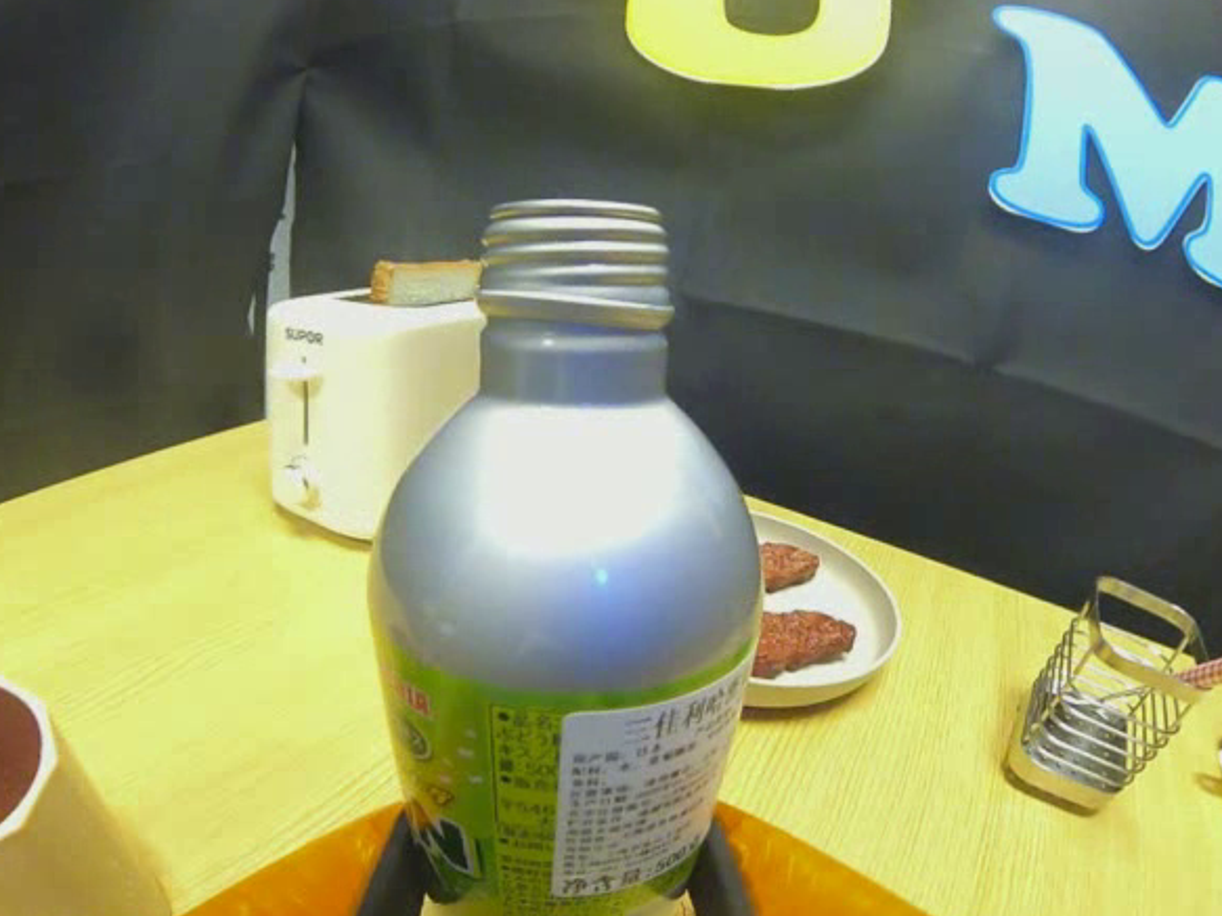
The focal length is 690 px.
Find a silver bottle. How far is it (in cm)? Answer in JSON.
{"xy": [562, 604], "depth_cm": 8.1}
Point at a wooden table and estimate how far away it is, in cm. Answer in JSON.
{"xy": [143, 604], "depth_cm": 37.6}
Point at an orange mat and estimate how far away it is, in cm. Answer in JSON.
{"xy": [248, 914], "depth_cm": 9.1}
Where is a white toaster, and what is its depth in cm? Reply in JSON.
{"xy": [357, 393], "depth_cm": 39.5}
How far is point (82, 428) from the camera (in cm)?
76.5
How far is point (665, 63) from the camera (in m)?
0.519
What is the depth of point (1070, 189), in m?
0.373
